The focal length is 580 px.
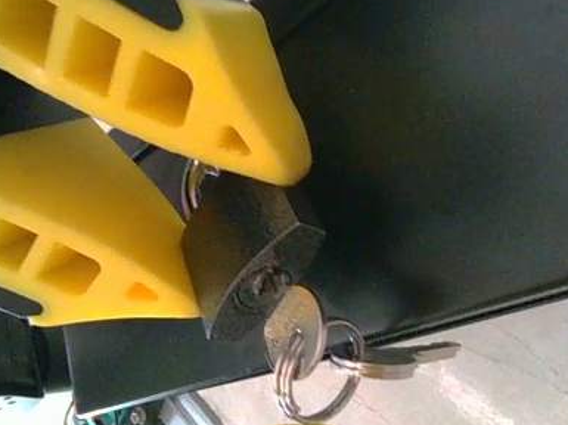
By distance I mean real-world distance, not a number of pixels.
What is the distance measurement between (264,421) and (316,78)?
1.016ft

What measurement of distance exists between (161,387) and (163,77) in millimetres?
104

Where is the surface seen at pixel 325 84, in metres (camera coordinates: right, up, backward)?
(0.009, 0.027, -0.126)

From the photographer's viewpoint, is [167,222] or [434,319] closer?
[434,319]

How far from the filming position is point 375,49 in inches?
4.60

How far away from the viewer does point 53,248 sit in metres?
0.114

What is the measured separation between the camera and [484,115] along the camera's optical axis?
10.2 cm

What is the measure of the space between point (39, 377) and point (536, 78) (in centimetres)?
46.5

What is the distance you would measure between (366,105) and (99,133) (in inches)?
2.80

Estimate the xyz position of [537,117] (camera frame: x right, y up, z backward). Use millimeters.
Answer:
(42, 16, -96)

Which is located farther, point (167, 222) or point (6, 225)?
point (167, 222)

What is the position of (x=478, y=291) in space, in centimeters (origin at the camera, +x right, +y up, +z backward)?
(3.6, -1.4, -10.5)

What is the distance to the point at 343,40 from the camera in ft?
0.401

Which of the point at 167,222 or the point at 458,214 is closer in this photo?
the point at 458,214

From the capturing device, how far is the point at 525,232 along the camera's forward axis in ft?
0.320

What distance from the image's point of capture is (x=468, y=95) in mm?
104

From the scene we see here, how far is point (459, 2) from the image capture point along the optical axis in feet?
0.343

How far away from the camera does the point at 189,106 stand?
0.100m

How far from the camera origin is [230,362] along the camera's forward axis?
5.87 inches

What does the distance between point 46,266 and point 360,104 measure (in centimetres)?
7.1

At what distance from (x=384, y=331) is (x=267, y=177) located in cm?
4.0
